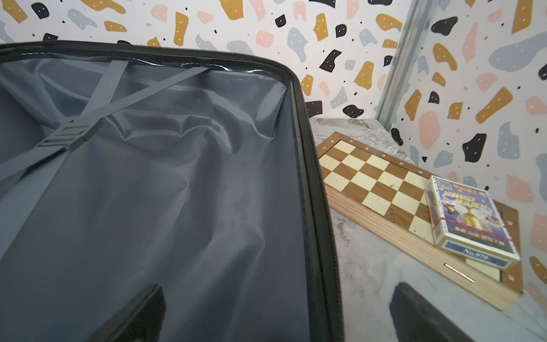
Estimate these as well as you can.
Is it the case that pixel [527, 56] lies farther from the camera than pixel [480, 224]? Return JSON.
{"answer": true}
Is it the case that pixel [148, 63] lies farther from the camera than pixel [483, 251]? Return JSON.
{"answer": true}
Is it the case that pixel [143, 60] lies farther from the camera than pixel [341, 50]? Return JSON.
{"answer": false}
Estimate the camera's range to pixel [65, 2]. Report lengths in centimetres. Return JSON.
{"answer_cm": 36.6}
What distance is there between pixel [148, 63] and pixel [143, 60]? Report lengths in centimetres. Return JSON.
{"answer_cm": 0.8}
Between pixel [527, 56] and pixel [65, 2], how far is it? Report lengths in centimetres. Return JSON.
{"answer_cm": 64.4}
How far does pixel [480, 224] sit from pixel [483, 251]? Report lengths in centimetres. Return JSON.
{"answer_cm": 2.8}
